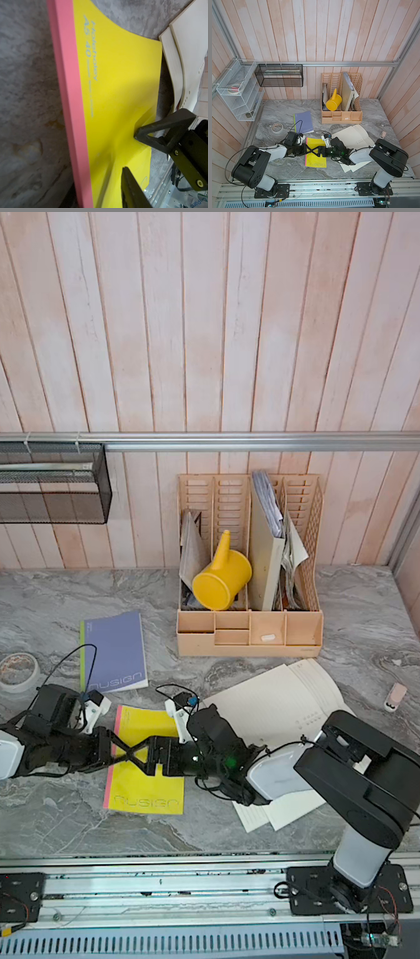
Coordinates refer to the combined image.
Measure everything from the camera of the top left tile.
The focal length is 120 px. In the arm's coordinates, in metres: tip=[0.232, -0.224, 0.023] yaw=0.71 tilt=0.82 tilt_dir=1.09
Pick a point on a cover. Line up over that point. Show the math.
Cover: pixel (113, 81)
Where the gripper would land: (100, 169)
Offset right in the picture ≈ 0.016 m
Offset up in the picture ≈ 0.068 m
Picture right, in the arm's axes = (cos(yaw), sin(yaw)) = (cos(0.71), sin(0.71)) = (0.758, 0.652)
Picture up, in the arm's axes = (-sin(yaw), cos(yaw)) = (-0.652, 0.758)
Move = offset right × picture right + offset up × picture up = 0.016 × (0.758, 0.652) + 0.068 × (-0.652, 0.758) = (-0.032, 0.062) m
New position = tip + move = (0.232, -0.224) + (-0.032, 0.062) = (0.200, -0.162) m
Distance to move = √((-0.032)² + 0.062²) = 0.070 m
Lined up to begin with (within 0.02 m)? 0.070 ≥ 0.02, so no
